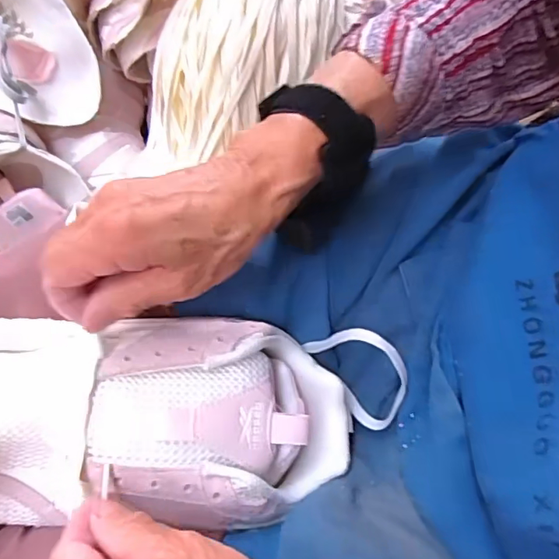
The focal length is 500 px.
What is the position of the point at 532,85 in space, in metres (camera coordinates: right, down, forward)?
(0.150, -0.117, 0.301)

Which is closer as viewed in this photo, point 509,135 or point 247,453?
point 247,453

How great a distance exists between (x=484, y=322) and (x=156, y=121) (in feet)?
1.50

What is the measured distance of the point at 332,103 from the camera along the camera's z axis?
238mm

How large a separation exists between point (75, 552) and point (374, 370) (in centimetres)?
21.0

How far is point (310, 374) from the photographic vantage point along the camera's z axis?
0.32 meters

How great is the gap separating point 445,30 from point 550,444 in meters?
0.20

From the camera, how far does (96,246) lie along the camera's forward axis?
215 mm

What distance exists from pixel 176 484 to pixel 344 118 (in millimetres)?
198

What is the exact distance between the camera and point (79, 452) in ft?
0.79

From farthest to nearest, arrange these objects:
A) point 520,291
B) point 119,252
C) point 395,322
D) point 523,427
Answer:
point 395,322 > point 520,291 > point 523,427 > point 119,252

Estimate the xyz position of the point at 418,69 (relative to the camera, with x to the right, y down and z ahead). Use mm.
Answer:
(69, -106, 248)

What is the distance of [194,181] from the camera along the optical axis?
0.23 metres

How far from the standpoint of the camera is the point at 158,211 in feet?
0.71

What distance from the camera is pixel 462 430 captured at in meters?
0.27

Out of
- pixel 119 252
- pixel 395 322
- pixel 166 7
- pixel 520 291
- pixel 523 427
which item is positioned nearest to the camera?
pixel 119 252

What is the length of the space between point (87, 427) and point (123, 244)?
0.315ft

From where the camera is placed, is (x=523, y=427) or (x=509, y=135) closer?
(x=523, y=427)

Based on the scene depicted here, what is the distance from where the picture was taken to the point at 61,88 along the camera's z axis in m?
0.57

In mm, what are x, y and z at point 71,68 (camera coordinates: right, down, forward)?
(-251, -254, 565)

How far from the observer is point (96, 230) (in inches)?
8.51
